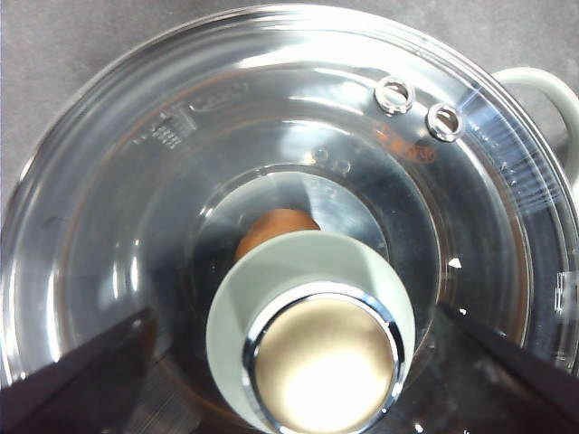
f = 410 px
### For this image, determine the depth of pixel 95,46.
29.5 centimetres.

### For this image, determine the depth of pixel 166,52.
15.7 centimetres.

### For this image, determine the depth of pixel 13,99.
29.2 centimetres.

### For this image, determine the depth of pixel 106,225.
19.6 centimetres.

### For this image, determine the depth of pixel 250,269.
13.0 centimetres.

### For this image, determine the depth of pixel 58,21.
29.3 centimetres.

